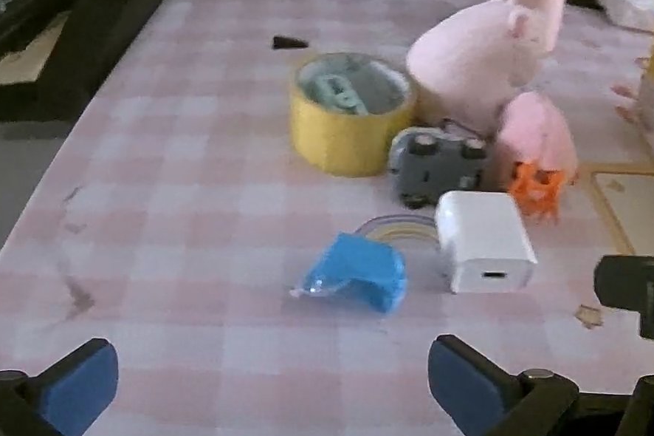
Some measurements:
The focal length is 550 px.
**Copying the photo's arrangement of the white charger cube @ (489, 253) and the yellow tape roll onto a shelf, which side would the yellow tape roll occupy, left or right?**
left

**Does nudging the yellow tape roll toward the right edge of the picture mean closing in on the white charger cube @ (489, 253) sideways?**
yes

